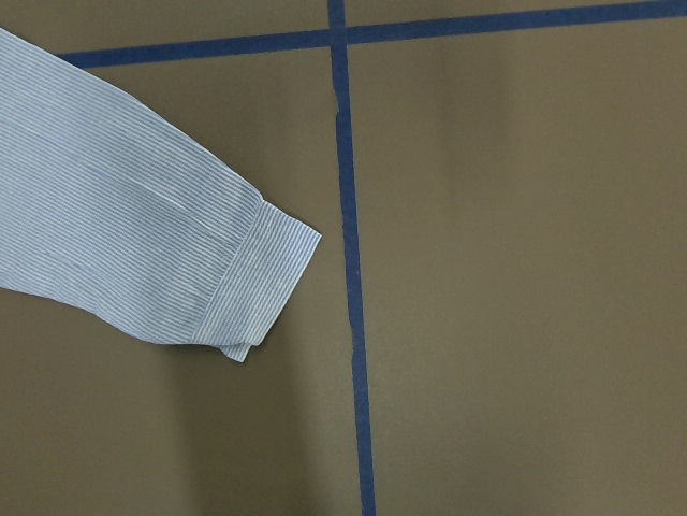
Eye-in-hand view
Input: Would the cuff at (x=259, y=282) make it through a 17 mm-wide passage?
[1] Yes
[2] No
Output: [2]
Input: Tell me the distance from the viewpoint to the cuff at (x=259, y=282).
[1] 326 mm
[2] 228 mm
[3] 160 mm
Output: [1]
Input: How long does the cuff at (x=259, y=282) measure from end to end?
[1] 157 mm
[2] 101 mm
Output: [2]
